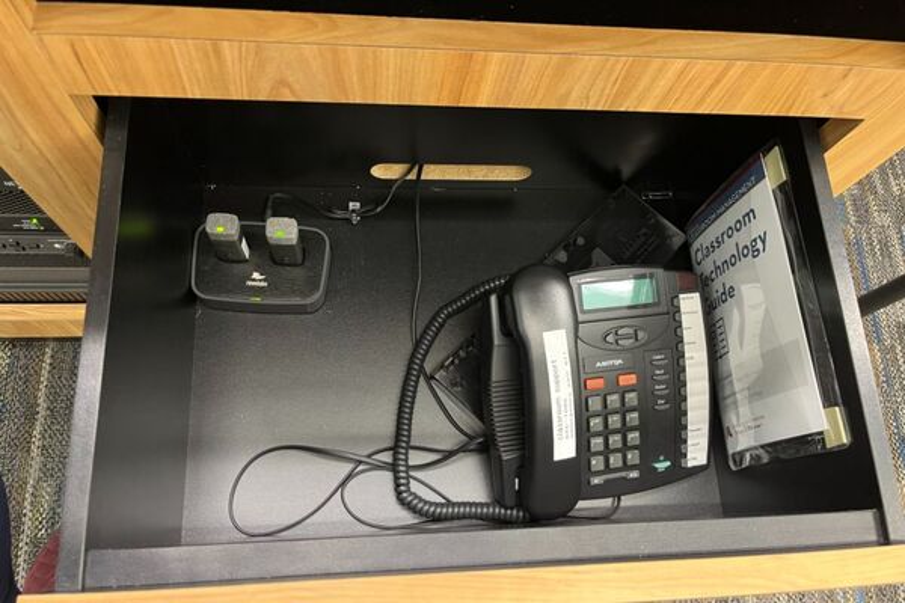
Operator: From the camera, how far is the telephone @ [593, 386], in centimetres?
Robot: 87.3 cm
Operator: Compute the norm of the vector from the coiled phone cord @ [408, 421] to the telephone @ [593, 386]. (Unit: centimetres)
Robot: 17.0 cm
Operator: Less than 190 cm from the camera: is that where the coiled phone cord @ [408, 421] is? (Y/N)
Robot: Y
